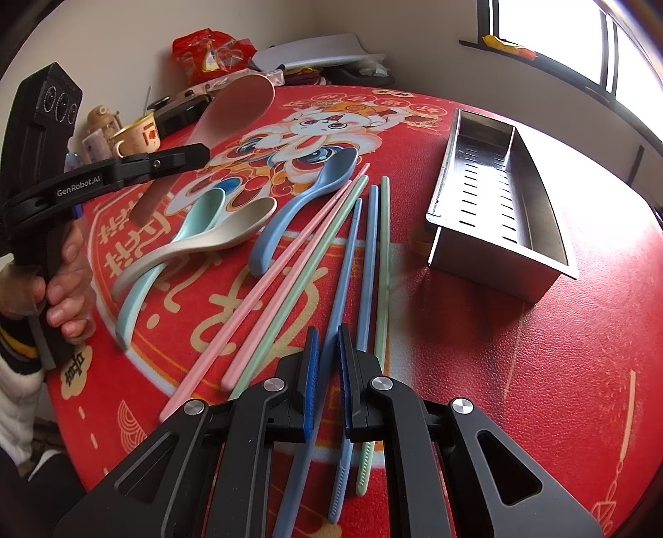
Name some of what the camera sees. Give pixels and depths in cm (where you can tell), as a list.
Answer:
- beige spoon (232,236): 17.0 cm
- pink spoon (240,108): 14.1 cm
- blue spoon (307,199): 17.9 cm
- blue chopstick (348,257): 16.2 cm
- steel utensil tray (452,166)
- teal spoon (199,215): 19.0 cm

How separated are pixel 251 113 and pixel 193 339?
15.0 centimetres

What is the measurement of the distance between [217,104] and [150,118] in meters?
0.388

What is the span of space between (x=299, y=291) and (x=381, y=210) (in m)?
0.087

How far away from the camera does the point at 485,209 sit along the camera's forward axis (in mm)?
183

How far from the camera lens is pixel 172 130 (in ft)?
1.549

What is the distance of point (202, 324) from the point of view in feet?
0.470

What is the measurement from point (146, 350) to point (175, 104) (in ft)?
2.166

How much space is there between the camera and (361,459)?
0.089 metres

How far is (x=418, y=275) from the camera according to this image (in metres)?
0.150

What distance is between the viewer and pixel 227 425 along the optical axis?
0.064 m

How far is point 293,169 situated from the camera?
0.806ft

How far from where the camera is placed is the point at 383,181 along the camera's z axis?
0.205 meters

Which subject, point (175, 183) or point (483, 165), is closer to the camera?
point (483, 165)

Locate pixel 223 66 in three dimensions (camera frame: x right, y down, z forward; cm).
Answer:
(-33.6, -68.6, 57.8)

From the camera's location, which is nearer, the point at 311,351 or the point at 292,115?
the point at 311,351

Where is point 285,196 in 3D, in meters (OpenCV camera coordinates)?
(-0.035, -0.070, 0.215)

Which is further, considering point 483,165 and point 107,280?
point 483,165
